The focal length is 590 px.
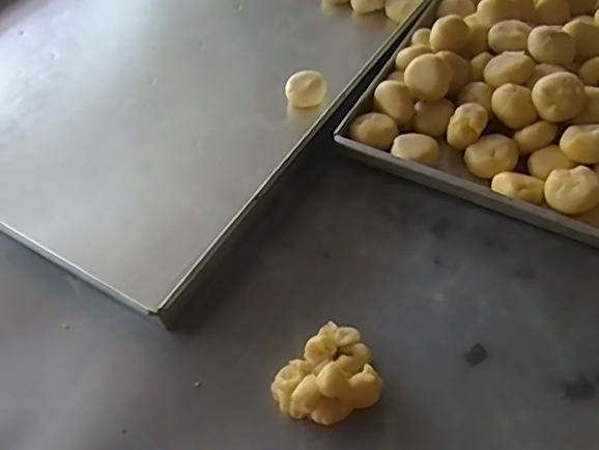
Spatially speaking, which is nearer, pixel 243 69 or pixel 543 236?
pixel 543 236

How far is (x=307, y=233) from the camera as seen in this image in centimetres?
48.7

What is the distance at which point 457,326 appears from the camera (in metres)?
0.435

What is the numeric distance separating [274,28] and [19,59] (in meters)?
0.283

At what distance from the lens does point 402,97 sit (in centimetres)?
54.1

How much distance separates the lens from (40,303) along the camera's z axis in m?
0.474

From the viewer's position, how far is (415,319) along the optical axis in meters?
0.440

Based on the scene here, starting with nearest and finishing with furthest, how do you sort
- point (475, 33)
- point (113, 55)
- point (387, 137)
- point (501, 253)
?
1. point (501, 253)
2. point (387, 137)
3. point (475, 33)
4. point (113, 55)

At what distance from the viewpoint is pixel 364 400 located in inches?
15.55

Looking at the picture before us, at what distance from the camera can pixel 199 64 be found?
0.628 meters

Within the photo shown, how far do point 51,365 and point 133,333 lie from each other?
2.47 inches

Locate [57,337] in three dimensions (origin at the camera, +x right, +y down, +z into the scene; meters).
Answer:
(-0.184, 0.086, 0.452)

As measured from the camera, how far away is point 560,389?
402 mm

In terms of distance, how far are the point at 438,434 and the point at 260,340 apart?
0.456 feet

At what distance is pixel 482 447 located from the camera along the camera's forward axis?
382 millimetres

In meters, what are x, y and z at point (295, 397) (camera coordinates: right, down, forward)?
(-0.002, 0.112, 0.386)

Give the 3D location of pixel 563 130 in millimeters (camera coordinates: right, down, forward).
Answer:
(222, -80, 499)

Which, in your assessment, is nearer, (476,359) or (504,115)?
(476,359)

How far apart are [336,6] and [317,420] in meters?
0.491

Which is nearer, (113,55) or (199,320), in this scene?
(199,320)

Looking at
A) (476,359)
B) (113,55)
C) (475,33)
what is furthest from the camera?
(113,55)

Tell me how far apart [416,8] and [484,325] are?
36.1cm

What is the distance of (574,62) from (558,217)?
0.180 meters
